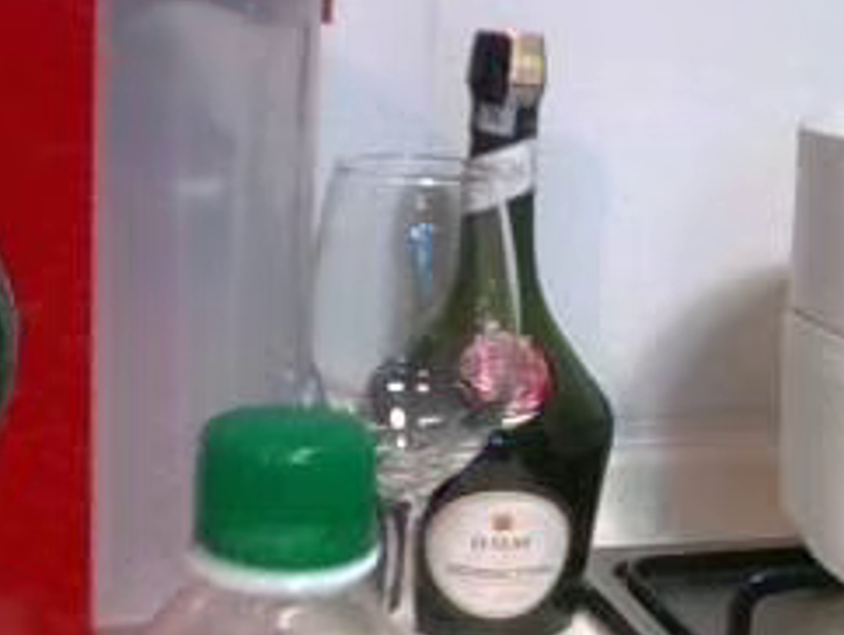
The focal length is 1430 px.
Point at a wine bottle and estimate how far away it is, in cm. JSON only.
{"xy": [503, 539], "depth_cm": 53.3}
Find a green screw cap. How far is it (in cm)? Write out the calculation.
Location: (287, 476)
Opposite edges: (197, 488), (374, 488)
Apparent span = 374 − 197 = 177 px
True span ≈ 2.9 cm
Distance from the camera = focal length × true span / apparent span = 1430 × 2.9 / 177 = 23.4 cm
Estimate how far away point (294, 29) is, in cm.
44.5
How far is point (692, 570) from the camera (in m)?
0.582
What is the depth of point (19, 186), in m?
0.386
